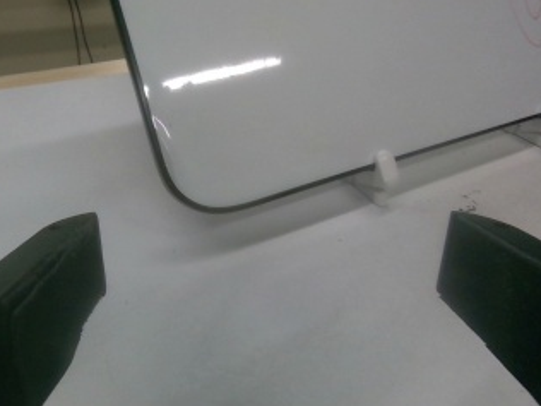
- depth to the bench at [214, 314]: 7.0 inches.
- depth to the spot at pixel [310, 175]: 8.4 inches.
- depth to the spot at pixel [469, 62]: 10.4 inches.
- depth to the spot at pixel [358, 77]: 8.8 inches.
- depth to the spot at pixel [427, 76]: 9.7 inches.
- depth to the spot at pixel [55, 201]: 8.9 inches.
